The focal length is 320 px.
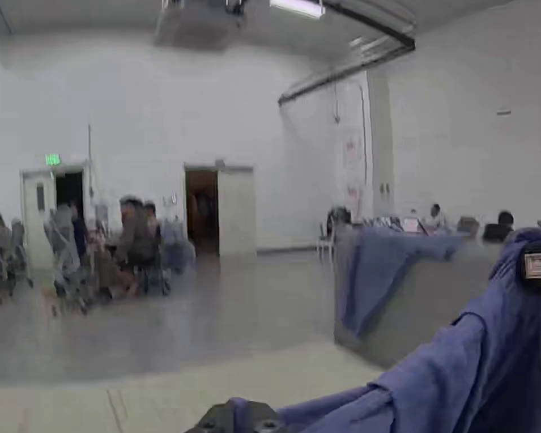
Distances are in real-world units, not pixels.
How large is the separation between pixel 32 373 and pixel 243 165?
6333mm

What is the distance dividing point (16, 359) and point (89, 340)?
30.04 inches

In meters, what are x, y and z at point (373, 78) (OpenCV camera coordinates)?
(2.654, -3.555, 7.632)

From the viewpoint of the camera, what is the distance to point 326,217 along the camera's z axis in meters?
8.657

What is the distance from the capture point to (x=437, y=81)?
625.0 cm

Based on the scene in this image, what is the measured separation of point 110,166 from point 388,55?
21.208ft

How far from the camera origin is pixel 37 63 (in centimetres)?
534.0

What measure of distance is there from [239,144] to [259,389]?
6.909 metres

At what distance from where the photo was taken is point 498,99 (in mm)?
5004

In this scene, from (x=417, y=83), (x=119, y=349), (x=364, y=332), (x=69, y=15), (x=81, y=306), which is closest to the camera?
(x=364, y=332)

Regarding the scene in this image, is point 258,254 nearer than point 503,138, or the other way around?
point 503,138

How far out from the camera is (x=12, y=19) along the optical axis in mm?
4231

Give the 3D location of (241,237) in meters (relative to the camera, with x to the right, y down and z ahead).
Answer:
(-0.687, 0.493, 7.527)

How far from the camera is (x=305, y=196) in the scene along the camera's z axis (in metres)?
8.347

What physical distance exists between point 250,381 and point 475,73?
6.948 metres

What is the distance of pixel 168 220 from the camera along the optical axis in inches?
264.52

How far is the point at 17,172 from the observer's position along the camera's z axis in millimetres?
5212

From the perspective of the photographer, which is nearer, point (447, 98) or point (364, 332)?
point (364, 332)

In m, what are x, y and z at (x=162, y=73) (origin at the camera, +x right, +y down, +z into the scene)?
(-2.347, -3.311, 6.671)

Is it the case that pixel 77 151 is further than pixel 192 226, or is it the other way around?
pixel 192 226

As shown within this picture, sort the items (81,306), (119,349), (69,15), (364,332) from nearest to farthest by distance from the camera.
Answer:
(364,332) → (119,349) → (81,306) → (69,15)

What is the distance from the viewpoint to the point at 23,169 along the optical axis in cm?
527.7

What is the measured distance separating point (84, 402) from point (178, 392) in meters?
0.347
